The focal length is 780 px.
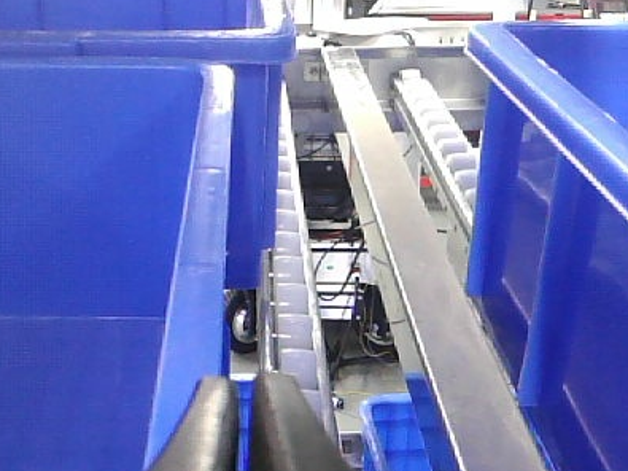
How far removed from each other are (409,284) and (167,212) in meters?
0.158

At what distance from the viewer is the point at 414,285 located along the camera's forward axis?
0.490 metres

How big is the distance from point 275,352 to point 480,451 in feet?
0.508

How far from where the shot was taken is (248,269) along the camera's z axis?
51.1 centimetres

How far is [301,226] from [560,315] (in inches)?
10.47

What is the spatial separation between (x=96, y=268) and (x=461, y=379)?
0.213 m

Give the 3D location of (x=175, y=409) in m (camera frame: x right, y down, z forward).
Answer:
(-0.032, 0.041, 0.181)

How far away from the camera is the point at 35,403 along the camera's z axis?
0.400 m

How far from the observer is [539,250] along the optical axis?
41.3 centimetres

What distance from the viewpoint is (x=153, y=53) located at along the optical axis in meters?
0.413

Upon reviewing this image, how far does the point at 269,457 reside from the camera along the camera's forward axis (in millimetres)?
95

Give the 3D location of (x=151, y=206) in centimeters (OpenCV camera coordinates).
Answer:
(-9.1, -1.7, 43.2)

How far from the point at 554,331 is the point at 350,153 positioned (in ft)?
1.198

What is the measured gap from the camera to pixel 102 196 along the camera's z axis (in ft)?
1.403

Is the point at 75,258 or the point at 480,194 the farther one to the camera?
the point at 480,194

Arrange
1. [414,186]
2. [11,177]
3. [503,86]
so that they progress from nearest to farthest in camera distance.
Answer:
[503,86] < [11,177] < [414,186]

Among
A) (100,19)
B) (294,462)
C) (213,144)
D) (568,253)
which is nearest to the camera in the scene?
(294,462)

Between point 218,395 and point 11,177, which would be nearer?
point 218,395

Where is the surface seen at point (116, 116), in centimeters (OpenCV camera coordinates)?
(-10.4, -6.3, 40.8)

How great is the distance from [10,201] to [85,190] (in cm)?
4.3

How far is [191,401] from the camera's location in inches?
4.05

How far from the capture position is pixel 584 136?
309mm

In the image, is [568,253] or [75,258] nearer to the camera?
[568,253]
